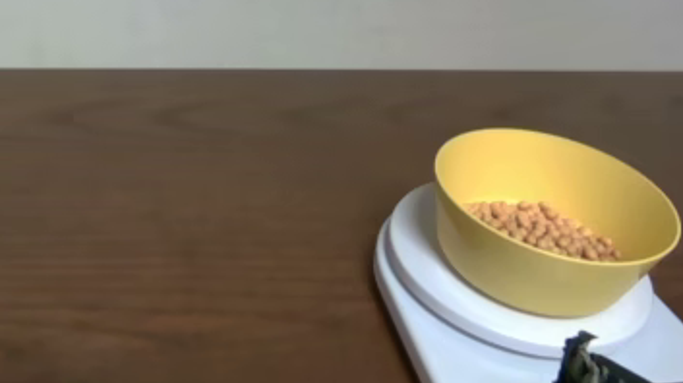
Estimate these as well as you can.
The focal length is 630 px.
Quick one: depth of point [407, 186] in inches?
Roughly 18.5 inches.
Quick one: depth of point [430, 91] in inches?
Roughly 24.6 inches.
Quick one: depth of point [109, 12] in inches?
Roughly 21.4 inches.
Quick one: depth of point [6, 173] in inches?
Roughly 15.9 inches.
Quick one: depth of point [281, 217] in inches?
Roughly 16.2 inches.
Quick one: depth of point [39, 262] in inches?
Roughly 13.3 inches.
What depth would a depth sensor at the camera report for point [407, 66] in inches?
Close to 26.2 inches.
